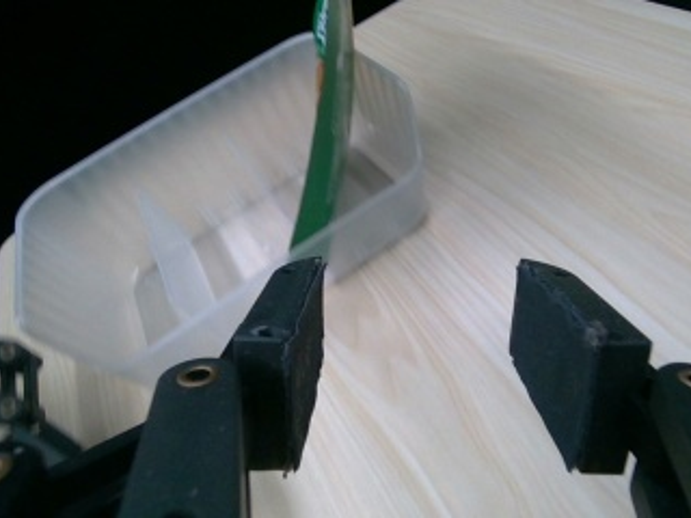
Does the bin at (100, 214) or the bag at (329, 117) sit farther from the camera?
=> The bin lies farther out.
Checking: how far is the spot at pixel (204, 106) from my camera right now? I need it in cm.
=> Maybe 33.4 centimeters.
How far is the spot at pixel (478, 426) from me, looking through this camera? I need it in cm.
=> The spot at pixel (478, 426) sits about 22.5 centimeters away.
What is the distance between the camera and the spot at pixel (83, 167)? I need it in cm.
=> About 32.2 centimeters.
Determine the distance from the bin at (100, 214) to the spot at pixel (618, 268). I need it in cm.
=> Around 33.9 centimeters, point to point.
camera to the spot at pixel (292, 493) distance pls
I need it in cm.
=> Roughly 23.7 centimeters from the viewpoint.
